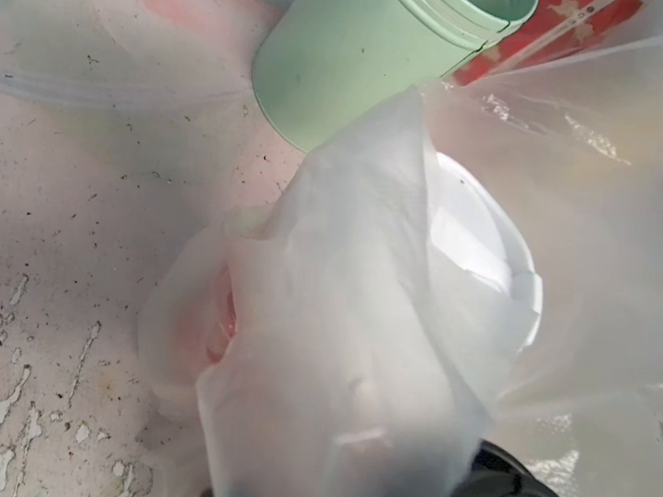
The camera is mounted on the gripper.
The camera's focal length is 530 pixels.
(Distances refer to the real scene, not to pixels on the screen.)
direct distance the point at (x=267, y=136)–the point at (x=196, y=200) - 0.077 m
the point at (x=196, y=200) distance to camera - 0.334 m
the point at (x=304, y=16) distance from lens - 0.325 m
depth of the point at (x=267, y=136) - 0.380 m
